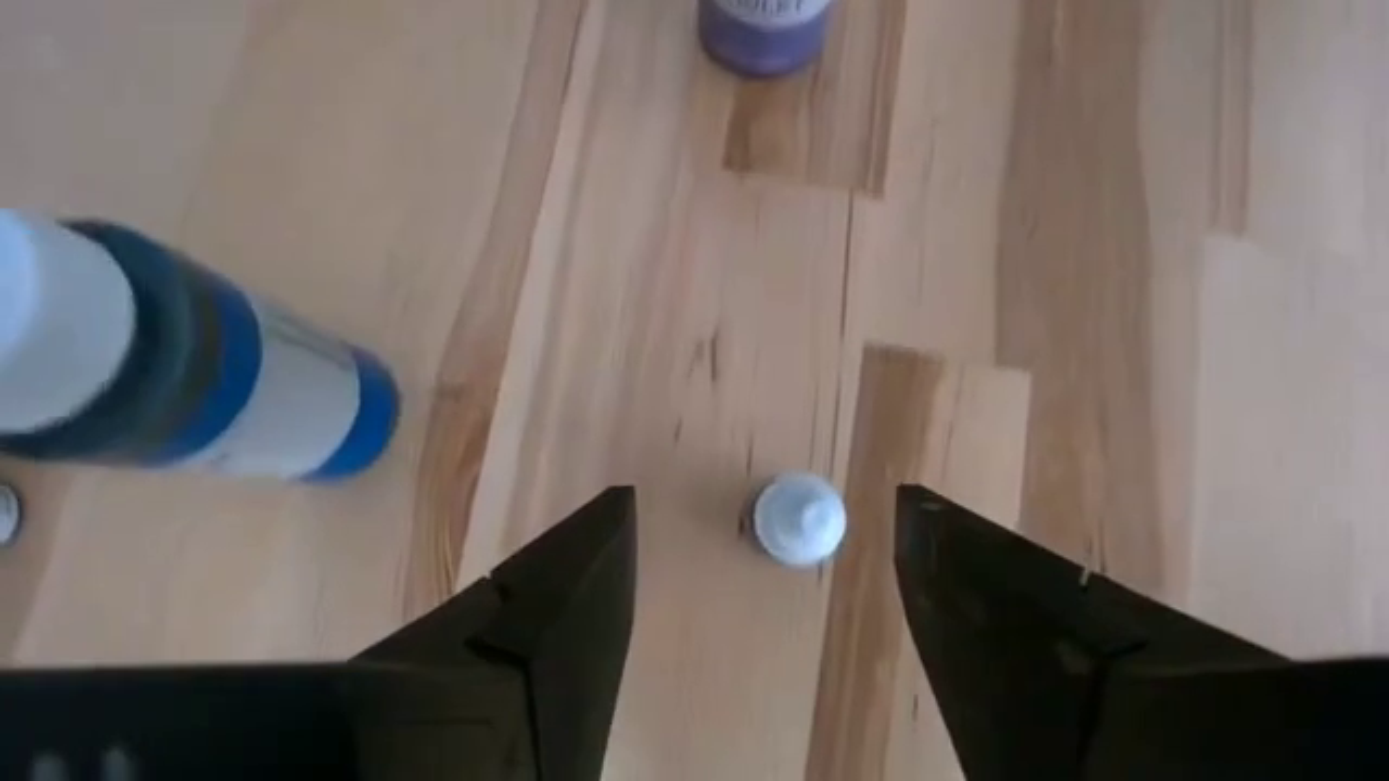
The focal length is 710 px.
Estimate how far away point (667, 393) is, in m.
0.174
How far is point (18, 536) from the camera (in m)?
0.162
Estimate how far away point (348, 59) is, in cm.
18.6
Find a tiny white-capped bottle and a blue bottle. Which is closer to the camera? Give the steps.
Tiny white-capped bottle: pixel (801, 521), depth ~ 13.1 cm
Blue bottle: pixel (196, 380), depth ~ 10.0 cm
Comparison: 10.0 < 13.1
Closer: blue bottle
